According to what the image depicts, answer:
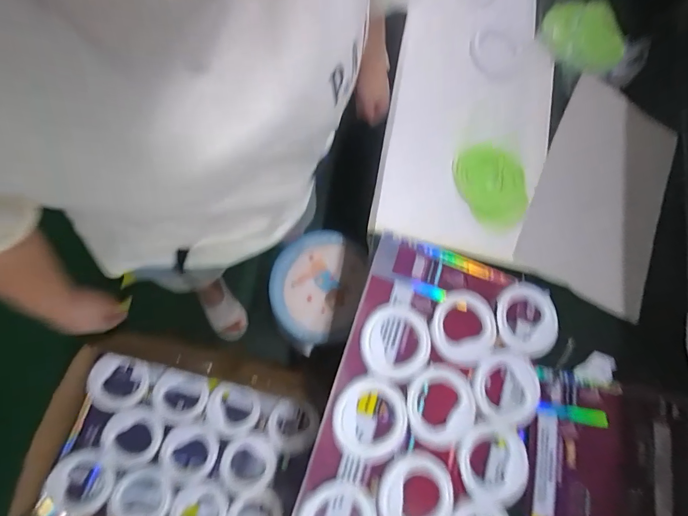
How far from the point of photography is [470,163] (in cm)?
77.6

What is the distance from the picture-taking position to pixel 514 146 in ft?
2.606

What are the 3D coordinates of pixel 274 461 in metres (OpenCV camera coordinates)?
(-0.177, 0.520, 0.919)

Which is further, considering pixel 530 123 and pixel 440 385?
pixel 530 123

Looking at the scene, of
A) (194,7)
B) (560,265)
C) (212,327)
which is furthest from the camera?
(212,327)

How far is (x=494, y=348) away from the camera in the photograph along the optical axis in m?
0.712

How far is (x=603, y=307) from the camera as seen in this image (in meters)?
0.835

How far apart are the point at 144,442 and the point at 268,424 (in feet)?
0.976

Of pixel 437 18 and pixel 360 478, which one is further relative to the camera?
pixel 437 18

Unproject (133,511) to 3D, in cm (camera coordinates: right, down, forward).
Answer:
(-49.8, 60.0, 85.0)

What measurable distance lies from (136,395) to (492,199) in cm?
95.5

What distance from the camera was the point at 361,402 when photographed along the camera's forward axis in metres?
0.635

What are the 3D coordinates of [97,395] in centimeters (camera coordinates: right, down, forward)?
(-59.9, 33.5, 87.6)

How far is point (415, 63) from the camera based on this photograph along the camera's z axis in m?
0.840

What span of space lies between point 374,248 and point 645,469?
2.326 ft

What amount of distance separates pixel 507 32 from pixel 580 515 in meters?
1.062

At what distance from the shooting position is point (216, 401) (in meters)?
0.915

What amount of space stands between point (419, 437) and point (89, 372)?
2.544 feet

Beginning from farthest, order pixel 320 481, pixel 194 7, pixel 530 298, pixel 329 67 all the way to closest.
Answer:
pixel 530 298 → pixel 320 481 → pixel 329 67 → pixel 194 7

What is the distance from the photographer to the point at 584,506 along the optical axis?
0.681 metres

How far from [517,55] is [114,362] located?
1.230 metres

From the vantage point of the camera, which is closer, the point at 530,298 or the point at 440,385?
the point at 440,385

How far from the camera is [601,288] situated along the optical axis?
34.02 inches
